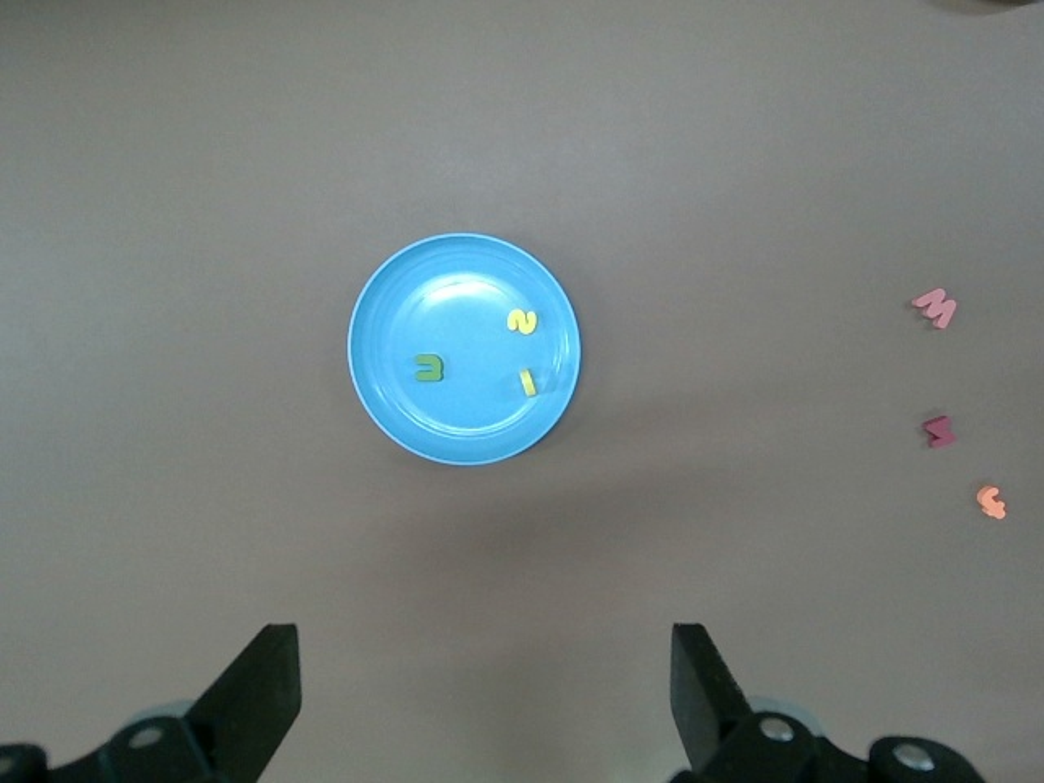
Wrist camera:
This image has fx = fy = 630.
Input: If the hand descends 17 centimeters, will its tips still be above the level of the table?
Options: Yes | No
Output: Yes
